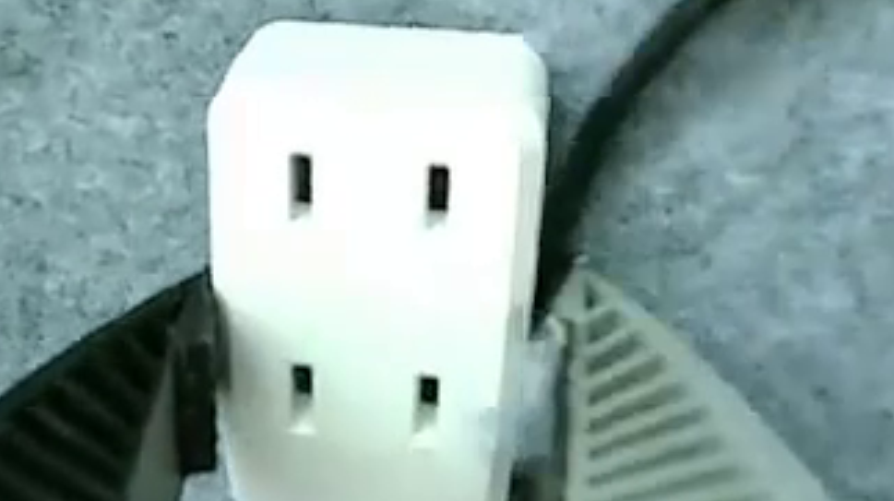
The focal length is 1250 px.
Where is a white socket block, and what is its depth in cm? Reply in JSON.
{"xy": [377, 153], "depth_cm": 10.8}
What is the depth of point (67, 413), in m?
0.103
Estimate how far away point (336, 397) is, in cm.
11.9
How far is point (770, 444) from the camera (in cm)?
9.6
